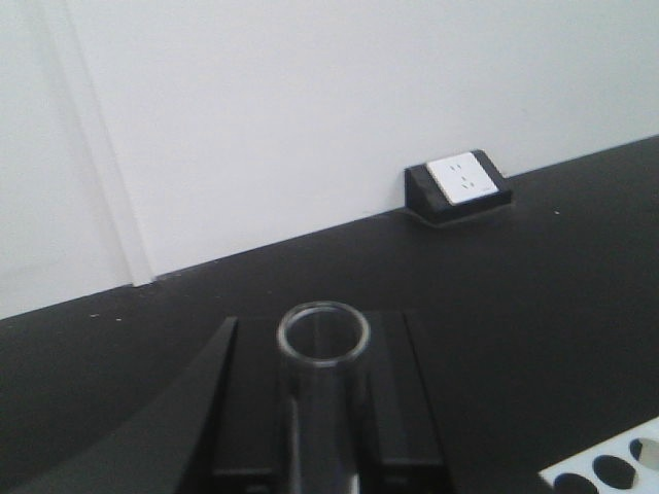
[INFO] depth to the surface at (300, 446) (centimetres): 8.9
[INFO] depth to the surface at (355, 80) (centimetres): 73.8
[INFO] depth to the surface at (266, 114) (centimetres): 70.7
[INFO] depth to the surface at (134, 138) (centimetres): 65.2
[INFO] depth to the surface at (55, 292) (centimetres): 68.8
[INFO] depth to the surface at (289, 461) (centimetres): 8.5
